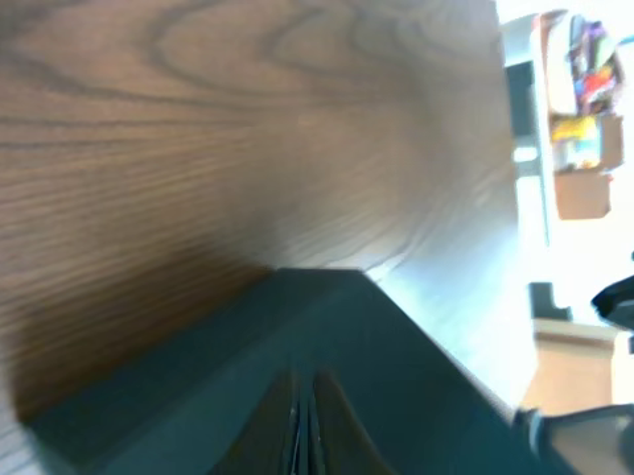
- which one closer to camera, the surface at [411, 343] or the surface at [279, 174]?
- the surface at [411, 343]
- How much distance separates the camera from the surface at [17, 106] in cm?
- 21.4 centimetres
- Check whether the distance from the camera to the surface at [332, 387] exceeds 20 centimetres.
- no
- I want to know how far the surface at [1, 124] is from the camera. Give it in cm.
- 20.9 centimetres
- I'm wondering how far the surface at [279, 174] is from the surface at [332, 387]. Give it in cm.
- 29.5 centimetres
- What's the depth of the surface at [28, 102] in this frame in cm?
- 21.8 centimetres
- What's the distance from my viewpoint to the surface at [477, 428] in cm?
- 23.9 centimetres
